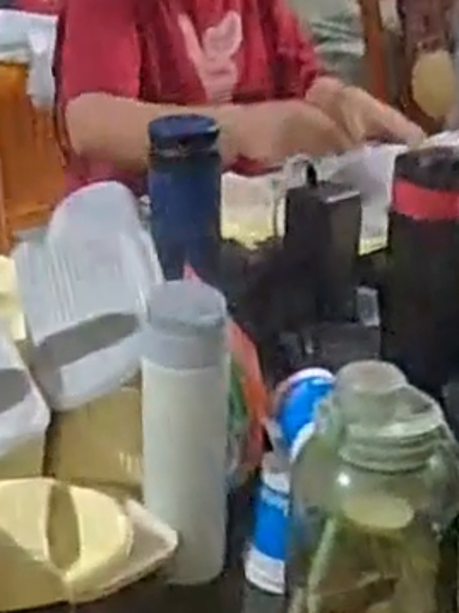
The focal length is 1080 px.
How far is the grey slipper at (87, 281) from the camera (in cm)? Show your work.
Opposite edges: (76, 191), (107, 394)
Physical size parallel to the image plane ≈ 18.3 cm
Size in the image = sqrt((107 - 76)^2 + (394 - 191)^2) = 205 px
Depth = focal length * physical size / size in the image = 1080 * 18.3 / 205 = 96.4 cm
